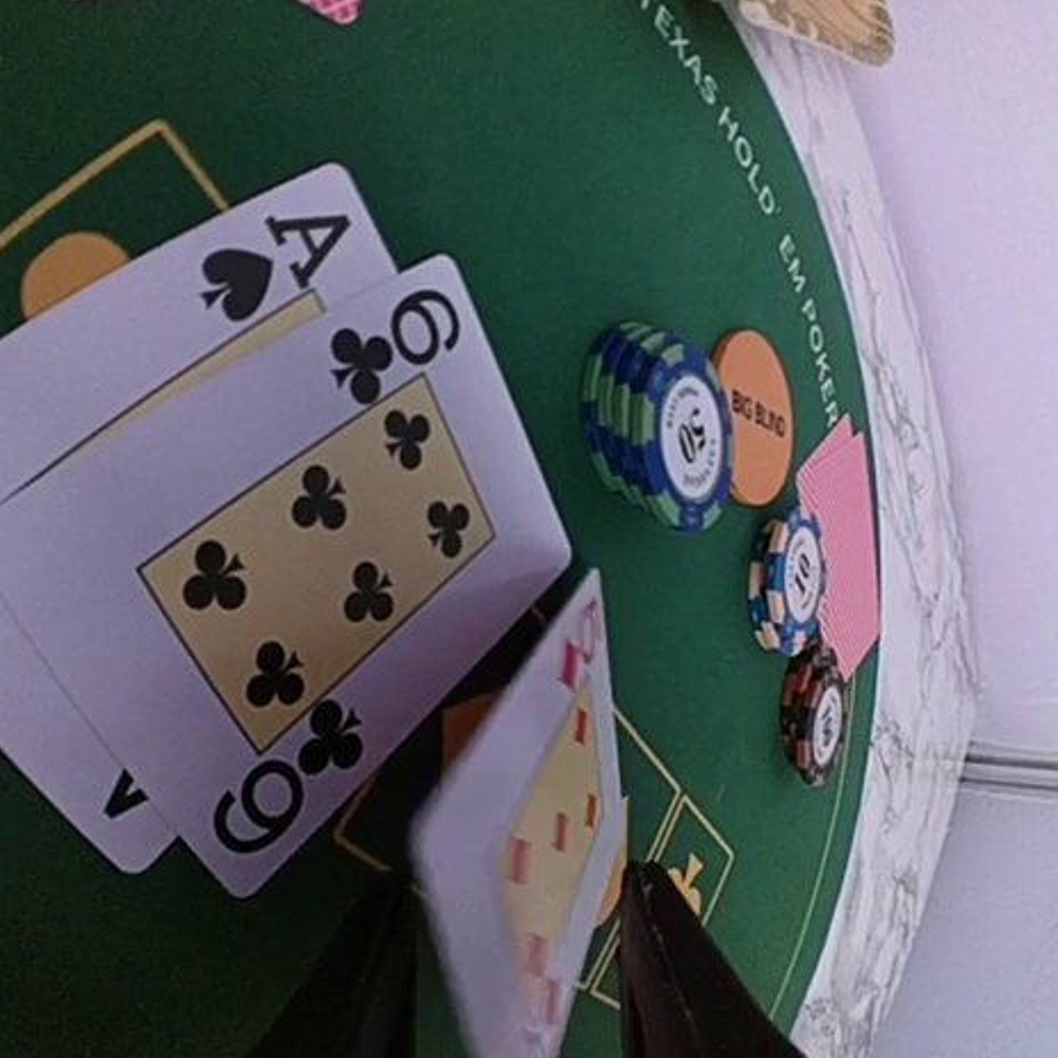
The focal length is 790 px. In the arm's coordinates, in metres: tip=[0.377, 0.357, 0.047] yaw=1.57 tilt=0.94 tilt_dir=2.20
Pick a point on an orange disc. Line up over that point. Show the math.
Orange disc: at (749, 368)
Where the gripper would land: (370, 841)
Error right in the picture ≈ 0.125 m
Error up in the picture ≈ 0.093 m
Picture right, in the arm's axes = (cos(yaw), sin(yaw)) = (cos(1.57), sin(1.57)) = (0.001, 1.000)
Picture up, in the arm's axes = (-sin(yaw), cos(yaw)) = (-1.000, 0.001)
Move = error right × picture right + error up × picture up = 0.125 × (0.001, 1.000) + 0.093 × (-1.000, 0.001) = (-0.093, 0.125) m
New position = tip + move = (0.377, 0.357) + (-0.093, 0.125) = (0.284, 0.482) m
Distance to move = √((-0.093)² + 0.125²) = 0.156 m
Lined up to begin with (within 0.02 m)? 0.156 ≥ 0.02, so no
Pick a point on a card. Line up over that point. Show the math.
Card: at (272, 568)
Where the gripper would land: (370, 841)
Error right in the picture ≈ -0.016 m
Error up in the picture ≈ 0.044 m
Picture right, in the arm's axes = (cos(yaw), sin(yaw)) = (cos(1.57), sin(1.57)) = (0.001, 1.000)
Picture up, in the arm's axes = (-sin(yaw), cos(yaw)) = (-1.000, 0.001)
Move = error right × picture right + error up × picture up = -0.016 × (0.001, 1.000) + 0.044 × (-1.000, 0.001) = (-0.044, -0.016) m
New position = tip + move = (0.377, 0.357) + (-0.044, -0.016) = (0.333, 0.341) m
Distance to move = √((-0.044)² + (-0.016)²) = 0.047 m
Lined up to begin with (within 0.02 m)? 0.047 ≥ 0.02, so no
